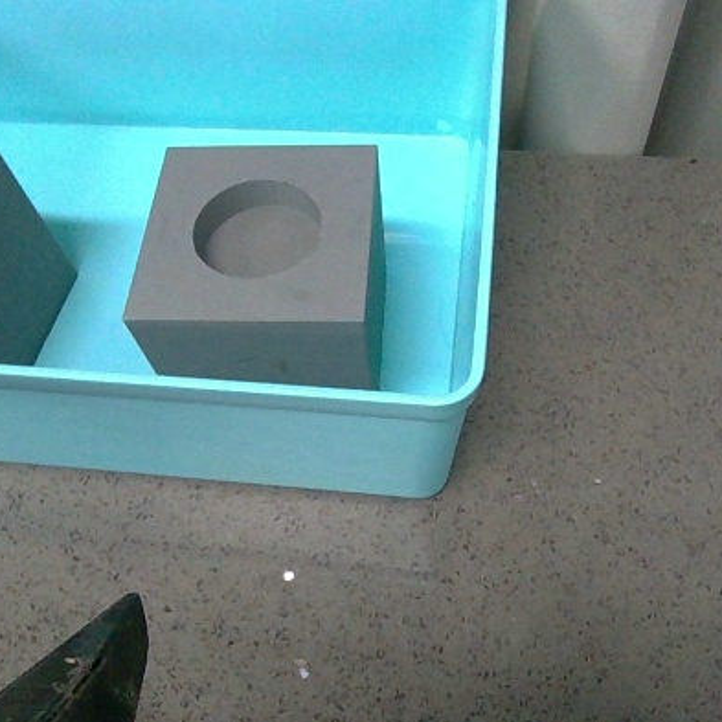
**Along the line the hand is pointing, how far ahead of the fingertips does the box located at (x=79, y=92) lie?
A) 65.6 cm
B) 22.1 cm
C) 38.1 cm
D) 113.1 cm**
C) 38.1 cm

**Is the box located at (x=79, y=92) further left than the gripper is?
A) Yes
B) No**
A) Yes

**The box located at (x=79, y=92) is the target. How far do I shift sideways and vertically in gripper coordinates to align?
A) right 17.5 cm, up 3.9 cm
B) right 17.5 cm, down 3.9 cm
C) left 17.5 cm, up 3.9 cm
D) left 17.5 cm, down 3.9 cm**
C) left 17.5 cm, up 3.9 cm

